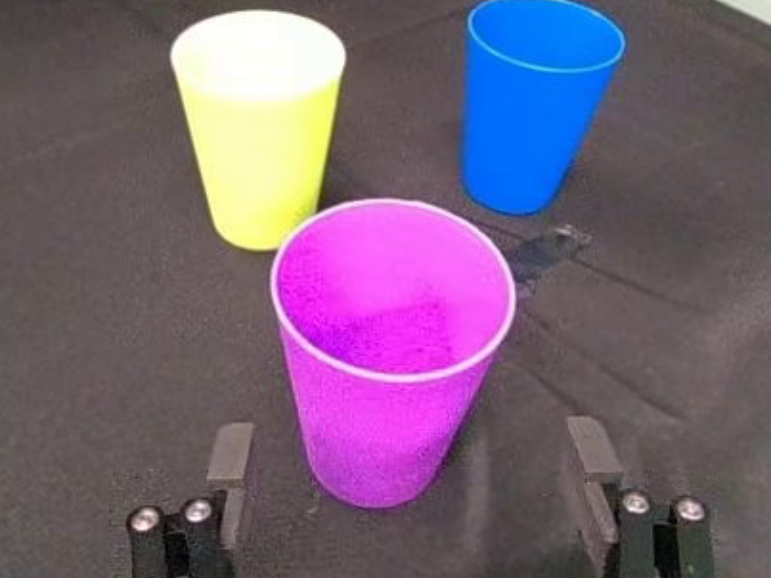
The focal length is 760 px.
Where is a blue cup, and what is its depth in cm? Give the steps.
Pixel: (542, 50)
Endpoints: (470, 195), (562, 1)
Size in the image = sqrt((562 - 470)^2 + (195 - 1)^2) = 215 px
Physical size: about 9.4 cm
Distance = focal length * physical size / size in the image = 760 * 9.4 / 215 = 33.2 cm
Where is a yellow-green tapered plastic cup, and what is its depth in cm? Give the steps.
Pixel: (259, 73)
Endpoints: (195, 145), (334, 109)
Size in the image = sqrt((334 - 195)^2 + (145 - 109)^2) = 144 px
Physical size: about 5.4 cm
Distance = focal length * physical size / size in the image = 760 * 5.4 / 144 = 28.5 cm
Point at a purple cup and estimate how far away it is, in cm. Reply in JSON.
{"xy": [395, 297], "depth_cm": 24.2}
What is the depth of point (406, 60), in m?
0.442
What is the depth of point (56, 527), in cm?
22.5
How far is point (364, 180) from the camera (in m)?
0.356
